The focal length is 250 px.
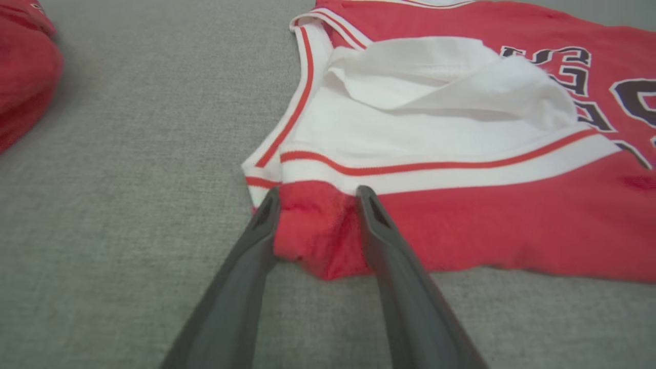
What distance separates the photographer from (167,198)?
0.346 feet

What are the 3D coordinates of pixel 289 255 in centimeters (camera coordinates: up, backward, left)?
(-2.8, -8.9, 1.3)

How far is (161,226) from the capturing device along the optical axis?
0.323 ft

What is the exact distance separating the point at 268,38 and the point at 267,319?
7.05 inches

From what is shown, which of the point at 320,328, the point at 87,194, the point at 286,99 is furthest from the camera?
the point at 286,99

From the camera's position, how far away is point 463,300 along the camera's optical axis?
0.292ft

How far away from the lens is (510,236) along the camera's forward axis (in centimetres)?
9.8

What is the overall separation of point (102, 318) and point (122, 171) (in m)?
0.061

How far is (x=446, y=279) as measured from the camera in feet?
0.310

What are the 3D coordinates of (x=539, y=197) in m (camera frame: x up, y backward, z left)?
(-0.009, -0.107, -0.093)

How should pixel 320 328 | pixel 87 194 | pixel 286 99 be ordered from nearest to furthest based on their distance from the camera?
pixel 320 328 < pixel 87 194 < pixel 286 99

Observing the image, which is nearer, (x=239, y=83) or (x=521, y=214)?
(x=521, y=214)

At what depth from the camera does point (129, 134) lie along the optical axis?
0.124 metres

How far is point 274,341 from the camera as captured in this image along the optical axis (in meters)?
0.080

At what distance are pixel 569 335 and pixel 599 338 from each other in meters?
0.013

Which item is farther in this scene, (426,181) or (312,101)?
(312,101)

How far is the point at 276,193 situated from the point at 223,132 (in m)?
0.053

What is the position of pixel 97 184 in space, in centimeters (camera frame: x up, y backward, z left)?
(-0.3, -10.7, 10.1)

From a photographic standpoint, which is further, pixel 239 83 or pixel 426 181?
pixel 239 83

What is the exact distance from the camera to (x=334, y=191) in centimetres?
10.2

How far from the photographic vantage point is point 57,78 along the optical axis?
0.122 metres

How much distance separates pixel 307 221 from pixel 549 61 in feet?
0.704

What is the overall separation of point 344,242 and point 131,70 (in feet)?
0.551
